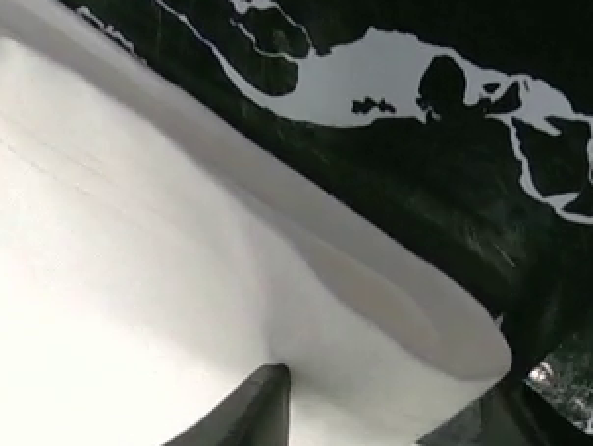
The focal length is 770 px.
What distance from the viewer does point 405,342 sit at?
128 mm

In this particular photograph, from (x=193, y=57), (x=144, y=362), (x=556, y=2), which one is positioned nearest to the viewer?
(x=556, y=2)

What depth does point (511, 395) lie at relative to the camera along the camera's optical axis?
12.1 cm

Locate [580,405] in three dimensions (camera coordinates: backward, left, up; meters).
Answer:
(-0.141, -0.055, -0.035)

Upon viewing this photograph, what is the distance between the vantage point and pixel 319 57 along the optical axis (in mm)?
117

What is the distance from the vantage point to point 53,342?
169 millimetres

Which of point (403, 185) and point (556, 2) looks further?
point (403, 185)

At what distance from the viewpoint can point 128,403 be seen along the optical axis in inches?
6.83

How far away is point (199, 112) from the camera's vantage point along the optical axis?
12.9 cm

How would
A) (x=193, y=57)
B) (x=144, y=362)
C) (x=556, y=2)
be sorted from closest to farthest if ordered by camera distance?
(x=556, y=2) < (x=193, y=57) < (x=144, y=362)

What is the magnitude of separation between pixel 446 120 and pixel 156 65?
4.7 centimetres

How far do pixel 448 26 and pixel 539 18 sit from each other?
1.2 centimetres

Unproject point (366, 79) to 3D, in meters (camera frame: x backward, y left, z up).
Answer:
(-0.116, -0.011, 0.021)

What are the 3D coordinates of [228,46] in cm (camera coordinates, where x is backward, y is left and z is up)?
(-12.1, 1.0, 2.7)

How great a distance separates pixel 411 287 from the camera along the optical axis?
129 mm

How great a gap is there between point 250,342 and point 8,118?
56 millimetres

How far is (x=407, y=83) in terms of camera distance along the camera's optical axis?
0.375ft

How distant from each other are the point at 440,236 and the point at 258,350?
0.138 feet

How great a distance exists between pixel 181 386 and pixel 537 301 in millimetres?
76

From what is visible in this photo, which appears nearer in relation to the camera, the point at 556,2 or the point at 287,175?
the point at 556,2

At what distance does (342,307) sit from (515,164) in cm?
3.7

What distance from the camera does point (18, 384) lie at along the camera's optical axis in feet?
0.601

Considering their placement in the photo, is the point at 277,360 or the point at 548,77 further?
the point at 277,360
